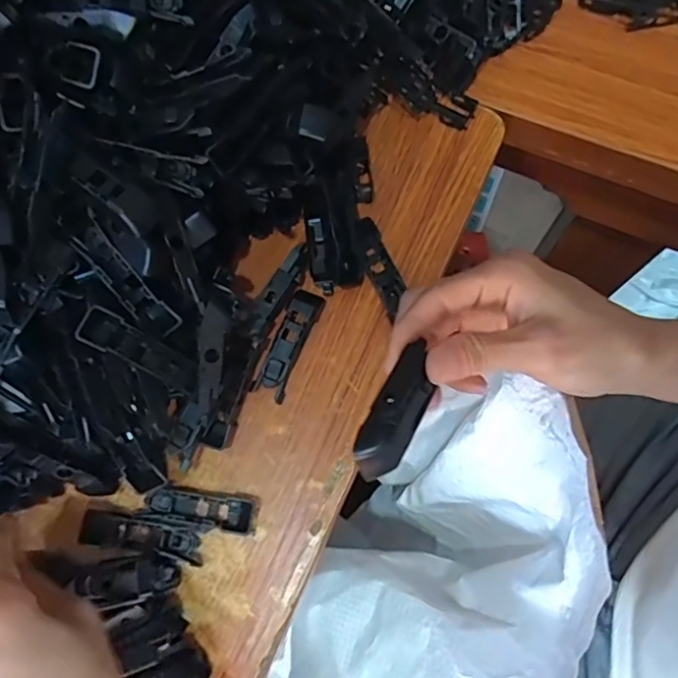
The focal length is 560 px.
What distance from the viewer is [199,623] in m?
0.299

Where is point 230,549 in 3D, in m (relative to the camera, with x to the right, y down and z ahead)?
(-0.059, 0.115, 0.308)

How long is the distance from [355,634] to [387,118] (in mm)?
367

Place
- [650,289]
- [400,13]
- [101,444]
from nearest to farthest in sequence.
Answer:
[101,444] < [400,13] < [650,289]

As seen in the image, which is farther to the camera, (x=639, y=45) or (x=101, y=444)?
(x=639, y=45)

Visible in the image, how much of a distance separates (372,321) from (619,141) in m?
0.205

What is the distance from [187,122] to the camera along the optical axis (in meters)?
0.281

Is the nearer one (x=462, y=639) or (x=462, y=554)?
(x=462, y=639)

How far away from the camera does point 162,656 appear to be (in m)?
0.271

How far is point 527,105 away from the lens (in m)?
0.380

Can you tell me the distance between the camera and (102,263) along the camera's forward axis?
275 mm

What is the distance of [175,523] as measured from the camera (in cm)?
30.1

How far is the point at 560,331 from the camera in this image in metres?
0.242

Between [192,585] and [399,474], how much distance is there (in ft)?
0.792

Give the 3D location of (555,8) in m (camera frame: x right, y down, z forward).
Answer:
(0.154, -0.235, 0.400)

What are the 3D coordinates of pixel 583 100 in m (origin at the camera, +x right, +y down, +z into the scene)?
(0.164, -0.160, 0.379)

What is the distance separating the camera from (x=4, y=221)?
242mm

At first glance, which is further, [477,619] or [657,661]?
[477,619]

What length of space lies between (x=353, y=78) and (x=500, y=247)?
0.753m

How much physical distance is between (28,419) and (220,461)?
101mm

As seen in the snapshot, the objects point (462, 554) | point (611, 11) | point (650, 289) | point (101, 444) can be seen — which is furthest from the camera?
point (650, 289)

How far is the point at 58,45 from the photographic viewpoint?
27.1 centimetres

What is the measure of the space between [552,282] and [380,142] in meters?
0.177
